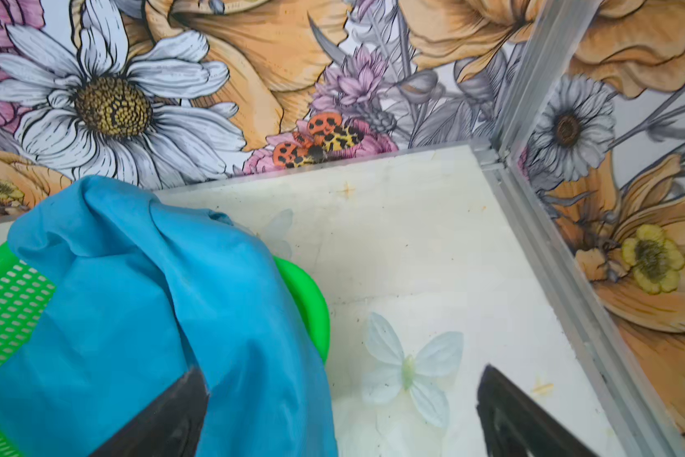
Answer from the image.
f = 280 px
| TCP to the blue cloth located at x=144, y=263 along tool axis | 8.3 inches |
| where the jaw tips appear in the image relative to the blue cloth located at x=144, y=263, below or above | below |
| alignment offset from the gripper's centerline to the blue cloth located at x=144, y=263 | 9.4 inches to the left and 4.0 inches down |
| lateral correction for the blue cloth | left |
